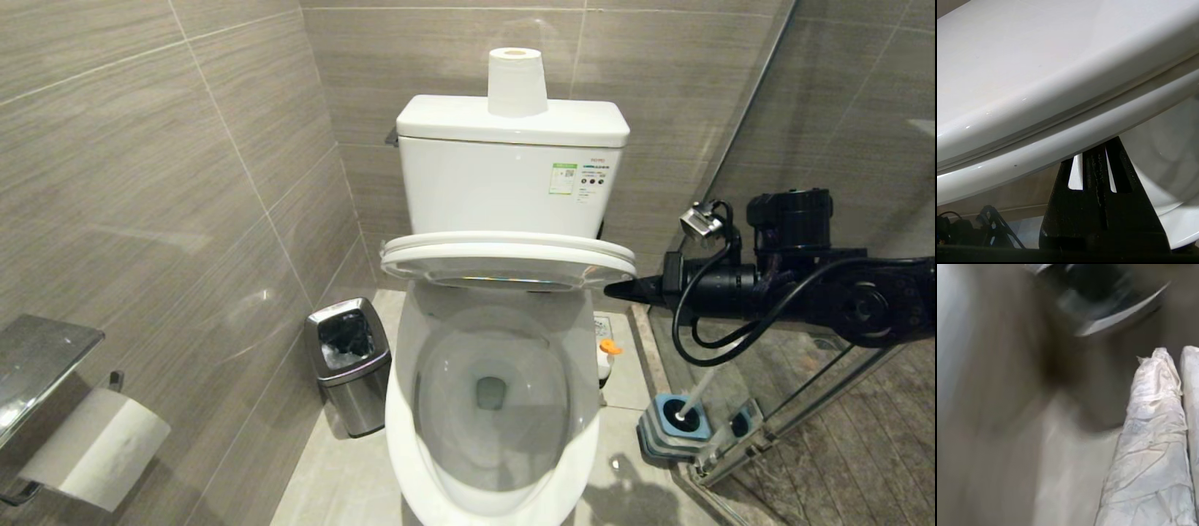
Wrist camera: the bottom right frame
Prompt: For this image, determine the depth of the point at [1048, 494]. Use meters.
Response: 0.788

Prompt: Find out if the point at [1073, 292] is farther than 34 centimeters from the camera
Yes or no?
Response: yes

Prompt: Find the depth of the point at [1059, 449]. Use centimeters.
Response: 84.9

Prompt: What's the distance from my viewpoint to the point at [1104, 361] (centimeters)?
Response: 73.8

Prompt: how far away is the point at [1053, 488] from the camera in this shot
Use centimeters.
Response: 79.7

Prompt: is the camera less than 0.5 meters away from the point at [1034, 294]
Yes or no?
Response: no

